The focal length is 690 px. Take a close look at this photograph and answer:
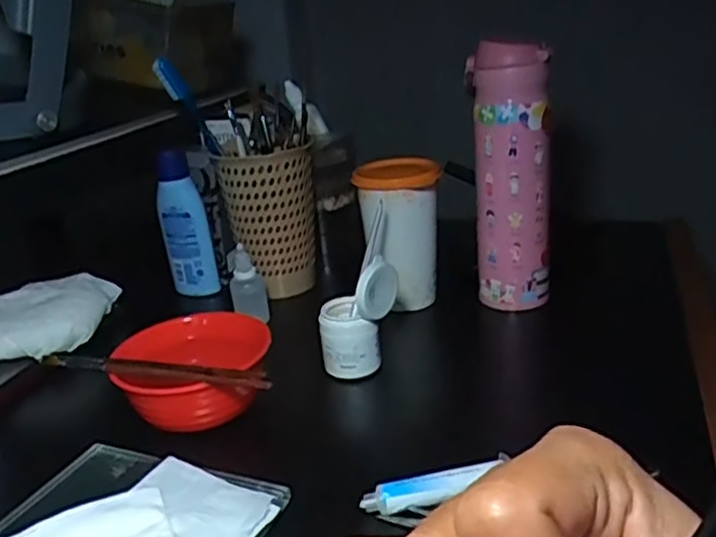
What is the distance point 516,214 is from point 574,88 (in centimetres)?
28.4

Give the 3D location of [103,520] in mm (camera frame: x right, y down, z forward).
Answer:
(-136, 135, 371)

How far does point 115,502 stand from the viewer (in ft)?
1.250

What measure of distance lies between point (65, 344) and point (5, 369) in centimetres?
5.3

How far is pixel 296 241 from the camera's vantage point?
65.8cm

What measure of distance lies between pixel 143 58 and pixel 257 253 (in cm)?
23.2

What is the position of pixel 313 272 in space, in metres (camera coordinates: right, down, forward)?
(-0.044, 0.003, 0.690)

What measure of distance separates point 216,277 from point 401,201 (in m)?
0.220

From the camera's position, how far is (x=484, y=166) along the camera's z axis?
562mm

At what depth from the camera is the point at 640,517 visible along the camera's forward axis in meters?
0.170

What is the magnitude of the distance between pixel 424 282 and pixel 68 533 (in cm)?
34.8

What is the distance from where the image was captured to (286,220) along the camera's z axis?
2.112ft

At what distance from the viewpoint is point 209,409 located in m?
0.459

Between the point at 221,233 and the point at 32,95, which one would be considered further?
the point at 221,233

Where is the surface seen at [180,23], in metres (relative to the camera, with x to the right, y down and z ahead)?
(-0.173, -0.239, 0.675)

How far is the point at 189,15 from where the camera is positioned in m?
0.675

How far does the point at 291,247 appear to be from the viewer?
0.657m

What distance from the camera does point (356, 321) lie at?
0.507 m

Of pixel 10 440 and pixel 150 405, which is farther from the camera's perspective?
pixel 10 440

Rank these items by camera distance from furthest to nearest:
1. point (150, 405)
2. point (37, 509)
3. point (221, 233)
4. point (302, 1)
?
point (302, 1), point (221, 233), point (150, 405), point (37, 509)

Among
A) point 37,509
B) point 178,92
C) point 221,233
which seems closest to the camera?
point 37,509

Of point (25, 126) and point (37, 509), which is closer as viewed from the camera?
point (37, 509)

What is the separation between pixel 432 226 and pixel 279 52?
631 mm
